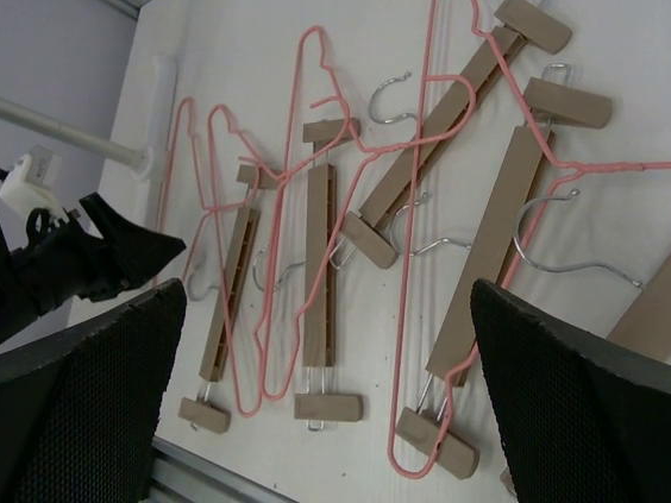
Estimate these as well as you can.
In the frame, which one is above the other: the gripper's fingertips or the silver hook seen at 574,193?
The silver hook seen at 574,193
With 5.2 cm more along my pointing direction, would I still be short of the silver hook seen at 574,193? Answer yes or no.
Yes
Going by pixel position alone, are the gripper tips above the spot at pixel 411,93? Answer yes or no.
No
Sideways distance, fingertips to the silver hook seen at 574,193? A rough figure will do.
16 cm to the right
